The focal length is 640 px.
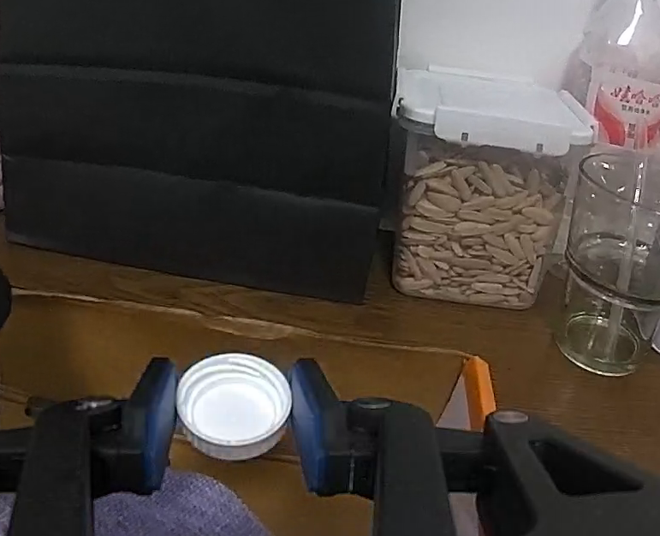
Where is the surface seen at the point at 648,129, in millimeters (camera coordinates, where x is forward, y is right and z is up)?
(369, 209, 84)

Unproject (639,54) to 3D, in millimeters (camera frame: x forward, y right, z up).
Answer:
(363, 206, 132)

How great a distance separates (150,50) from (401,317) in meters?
0.218

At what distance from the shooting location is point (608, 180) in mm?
346

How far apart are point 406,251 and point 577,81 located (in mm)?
171

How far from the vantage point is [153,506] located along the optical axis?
0.191m

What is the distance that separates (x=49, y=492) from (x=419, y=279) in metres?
0.342

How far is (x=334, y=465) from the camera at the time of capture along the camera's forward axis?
0.098 meters

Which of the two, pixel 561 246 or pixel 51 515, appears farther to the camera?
pixel 561 246

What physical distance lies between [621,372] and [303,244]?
0.207 meters

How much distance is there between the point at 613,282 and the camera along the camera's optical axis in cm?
32.9

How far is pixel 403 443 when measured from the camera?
8.8 cm

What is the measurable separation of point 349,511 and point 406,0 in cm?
33.3

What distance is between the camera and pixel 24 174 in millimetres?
389

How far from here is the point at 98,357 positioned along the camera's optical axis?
0.836 feet

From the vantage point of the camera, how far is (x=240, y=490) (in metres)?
0.254

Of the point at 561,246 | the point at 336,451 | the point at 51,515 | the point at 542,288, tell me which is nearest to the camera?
the point at 51,515

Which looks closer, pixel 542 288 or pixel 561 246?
pixel 561 246

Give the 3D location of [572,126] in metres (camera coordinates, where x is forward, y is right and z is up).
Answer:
(0.340, 0.140, 0.078)

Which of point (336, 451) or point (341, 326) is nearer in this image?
point (336, 451)

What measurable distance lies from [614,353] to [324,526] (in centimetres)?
20.3

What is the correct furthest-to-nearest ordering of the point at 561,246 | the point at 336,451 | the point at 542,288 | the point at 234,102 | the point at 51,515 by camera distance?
the point at 542,288 → the point at 561,246 → the point at 234,102 → the point at 336,451 → the point at 51,515

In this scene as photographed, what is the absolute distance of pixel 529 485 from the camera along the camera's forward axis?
7.4cm
